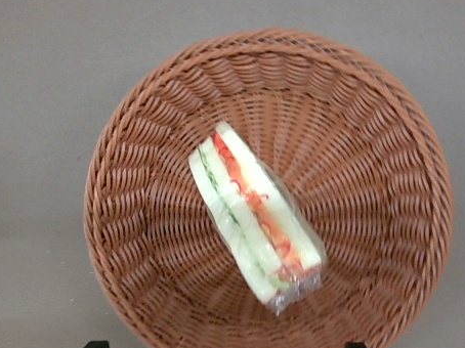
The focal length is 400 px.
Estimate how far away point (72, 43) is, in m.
0.34
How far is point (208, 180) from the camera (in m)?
0.30
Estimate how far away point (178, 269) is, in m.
0.37
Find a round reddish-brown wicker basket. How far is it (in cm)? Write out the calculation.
Pixel: (326, 118)
Endpoints: (110, 298), (426, 118)
Span in the image = √((426 - 110)² + (298 - 118)²) = 364 px
Real span ≈ 28.8 cm
Distance = focal length · real span / span in the image = 400 · 28.8 / 364 = 31.6 cm
